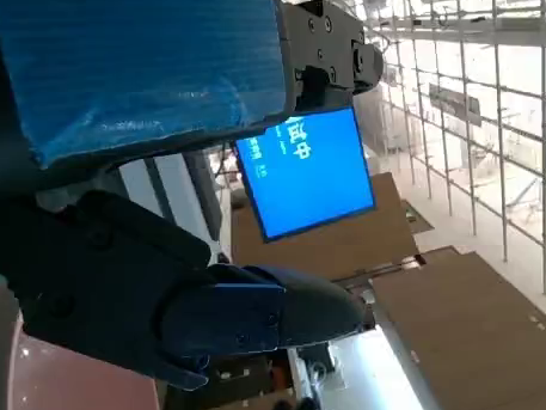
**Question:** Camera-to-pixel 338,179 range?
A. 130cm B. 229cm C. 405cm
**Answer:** A

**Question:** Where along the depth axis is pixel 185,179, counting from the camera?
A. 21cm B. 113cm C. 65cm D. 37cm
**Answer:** B

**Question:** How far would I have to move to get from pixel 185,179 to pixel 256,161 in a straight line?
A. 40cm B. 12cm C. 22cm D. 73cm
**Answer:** C

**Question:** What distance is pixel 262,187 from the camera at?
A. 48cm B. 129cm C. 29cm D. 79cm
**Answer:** B

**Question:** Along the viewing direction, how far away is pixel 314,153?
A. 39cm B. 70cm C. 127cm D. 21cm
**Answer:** C

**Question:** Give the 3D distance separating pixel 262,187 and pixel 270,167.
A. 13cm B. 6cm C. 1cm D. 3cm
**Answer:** B

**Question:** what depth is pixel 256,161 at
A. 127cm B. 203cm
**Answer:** A

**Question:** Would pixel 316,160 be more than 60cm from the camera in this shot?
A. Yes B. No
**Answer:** A

